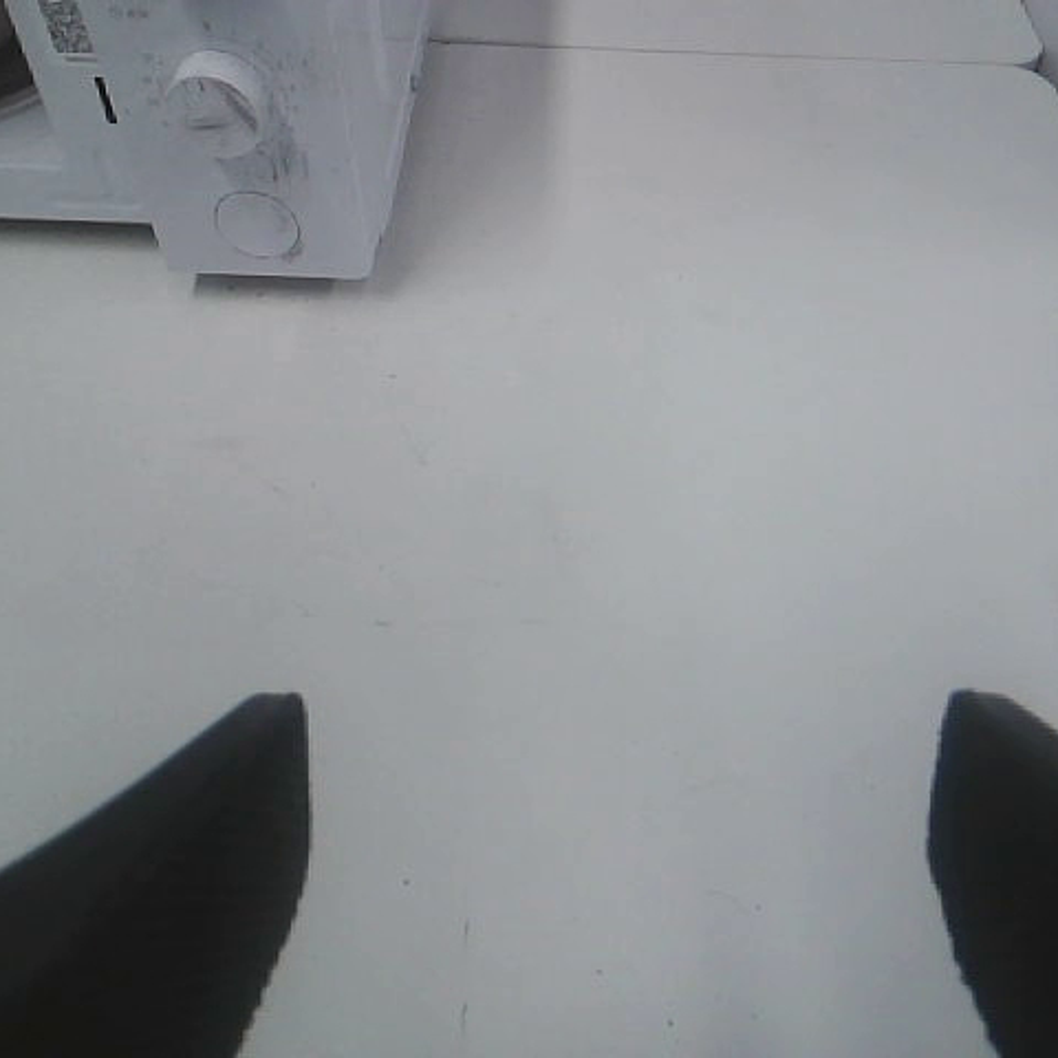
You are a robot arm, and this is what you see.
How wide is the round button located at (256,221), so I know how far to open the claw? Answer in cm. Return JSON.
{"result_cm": 3.5}
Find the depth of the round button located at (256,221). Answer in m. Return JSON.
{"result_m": 0.486}
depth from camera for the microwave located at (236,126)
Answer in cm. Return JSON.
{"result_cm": 43.2}
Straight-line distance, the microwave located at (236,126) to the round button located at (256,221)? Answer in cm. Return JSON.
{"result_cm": 6.0}
